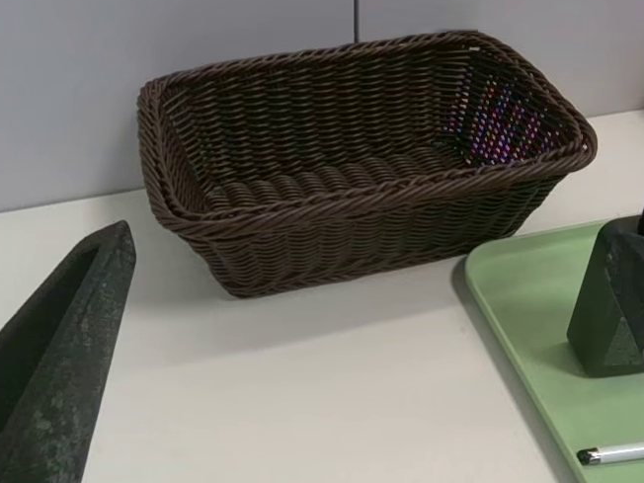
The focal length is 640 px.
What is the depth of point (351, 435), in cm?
37.3
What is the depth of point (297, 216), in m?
0.373
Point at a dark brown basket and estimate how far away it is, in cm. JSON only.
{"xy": [344, 161], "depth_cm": 56.7}
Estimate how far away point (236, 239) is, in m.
0.380
